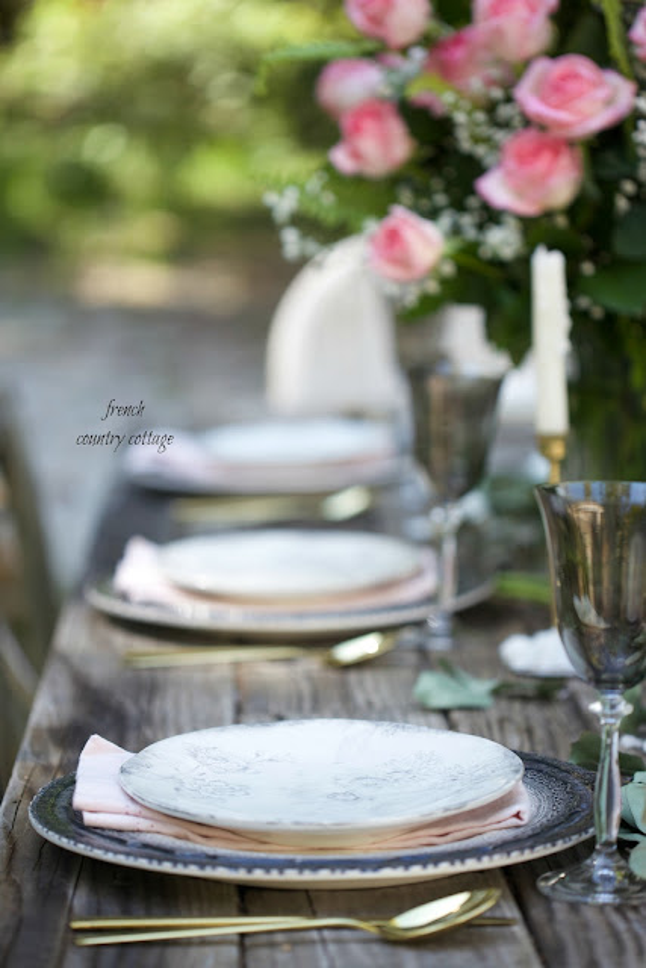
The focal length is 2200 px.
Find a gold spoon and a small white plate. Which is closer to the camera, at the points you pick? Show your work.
Gold spoon: at (218, 927), depth ≈ 99.3 cm
Small white plate: at (321, 778), depth ≈ 109.9 cm
Depths: 99.3 < 109.9
Answer: gold spoon
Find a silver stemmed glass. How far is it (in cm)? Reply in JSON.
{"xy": [451, 463], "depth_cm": 156.1}
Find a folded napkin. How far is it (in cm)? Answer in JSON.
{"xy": [141, 817], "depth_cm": 105.5}
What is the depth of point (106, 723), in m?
1.308
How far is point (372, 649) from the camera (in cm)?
148.3
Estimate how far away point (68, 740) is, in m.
1.273
